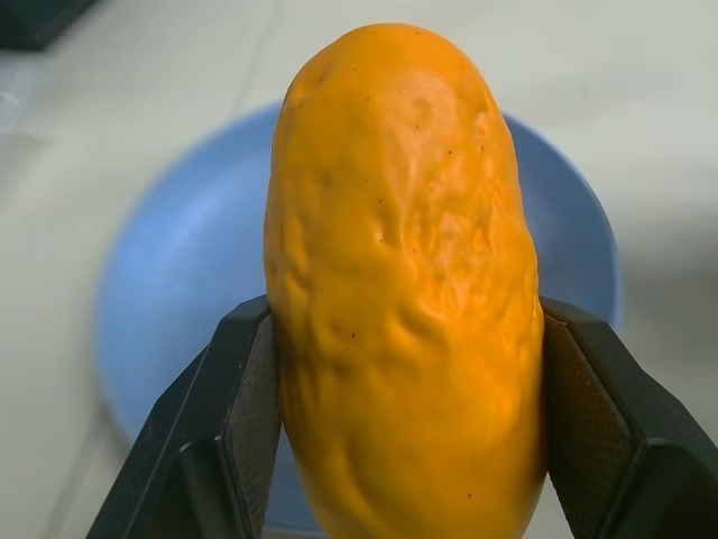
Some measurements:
The z-distance from the camera to the surface at (601, 487) is 62 millimetres.
Seen from the camera, the surface at (470, 382) lies at a depth of 64 millimetres.
Of the surface at (199, 198) and the surface at (403, 47), the camera is closer to the surface at (403, 47).
The direct distance between the surface at (322, 346) and the surface at (517, 279) works out to 34 millimetres.
The surface at (496, 225) sits 72 millimetres from the camera.
The real-world distance between the surface at (403, 47) and the surface at (199, 198) is approximately 153 millimetres.
The straight-line distance between the surface at (496, 225) and the surface at (601, 487) is 41 millimetres.
The distance from the camera to the surface at (517, 279) is 73 millimetres.
